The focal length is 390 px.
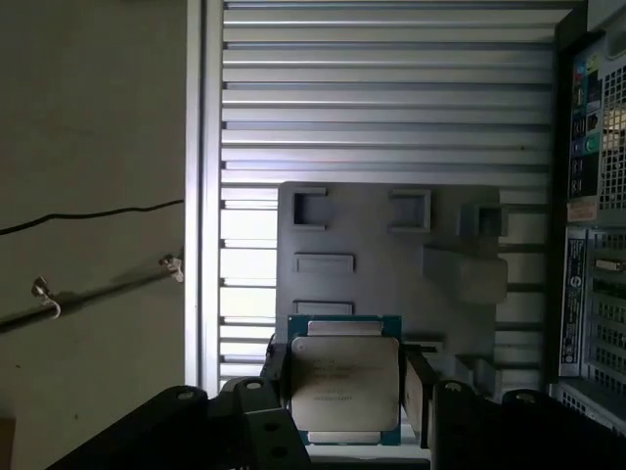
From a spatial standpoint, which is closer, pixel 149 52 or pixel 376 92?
pixel 376 92

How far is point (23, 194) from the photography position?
1227 mm

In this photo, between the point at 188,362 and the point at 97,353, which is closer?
the point at 188,362

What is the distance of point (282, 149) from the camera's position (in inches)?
15.24

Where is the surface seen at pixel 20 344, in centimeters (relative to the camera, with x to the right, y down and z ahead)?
(-96.4, 34.2, 125.3)

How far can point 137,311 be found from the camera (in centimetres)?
122.7

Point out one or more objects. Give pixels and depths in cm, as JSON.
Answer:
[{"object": "slatted table", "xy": [391, 98], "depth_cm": 38.1}, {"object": "grey tray", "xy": [391, 258], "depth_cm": 38.0}, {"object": "cpu", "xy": [342, 376], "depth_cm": 15.3}]

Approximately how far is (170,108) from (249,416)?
4.163 feet

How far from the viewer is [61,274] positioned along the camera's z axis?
123.3 centimetres

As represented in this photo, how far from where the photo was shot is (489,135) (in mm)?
379

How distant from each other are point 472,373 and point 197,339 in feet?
0.896

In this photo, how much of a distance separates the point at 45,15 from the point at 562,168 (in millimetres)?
1517

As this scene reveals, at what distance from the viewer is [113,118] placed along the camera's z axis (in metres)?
1.208

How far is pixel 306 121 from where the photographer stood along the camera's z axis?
0.385 metres

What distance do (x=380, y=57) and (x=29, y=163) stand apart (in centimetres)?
129.0

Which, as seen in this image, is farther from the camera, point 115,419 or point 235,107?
point 115,419

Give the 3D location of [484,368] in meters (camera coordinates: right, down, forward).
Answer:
(0.163, 0.123, 0.366)

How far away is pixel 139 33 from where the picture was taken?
119.6cm
